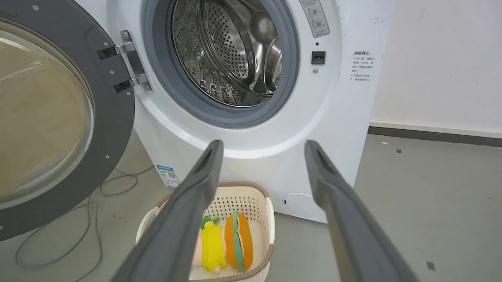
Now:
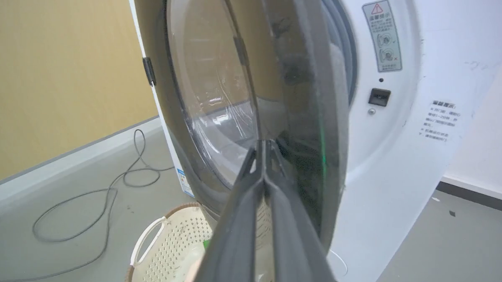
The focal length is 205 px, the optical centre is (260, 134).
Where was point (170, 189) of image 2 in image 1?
[152, 188]
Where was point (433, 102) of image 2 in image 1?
[355, 53]
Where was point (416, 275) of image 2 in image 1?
[379, 202]
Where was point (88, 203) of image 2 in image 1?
[70, 221]
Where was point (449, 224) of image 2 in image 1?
[398, 159]
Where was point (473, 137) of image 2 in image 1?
[403, 85]
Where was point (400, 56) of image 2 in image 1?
[326, 22]
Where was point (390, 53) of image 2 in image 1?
[319, 21]
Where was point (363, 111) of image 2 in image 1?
[309, 71]
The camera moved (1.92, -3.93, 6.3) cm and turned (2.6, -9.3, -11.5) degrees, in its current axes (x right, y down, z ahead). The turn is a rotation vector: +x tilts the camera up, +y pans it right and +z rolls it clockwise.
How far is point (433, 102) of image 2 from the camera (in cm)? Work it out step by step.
In image 1: (355, 53)
Lens distortion: too large to triangulate
Depth ~ 22.9 cm
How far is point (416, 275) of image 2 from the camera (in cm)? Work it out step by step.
In image 1: (379, 202)
Lens distortion: too large to triangulate
Depth ~ 51.4 cm
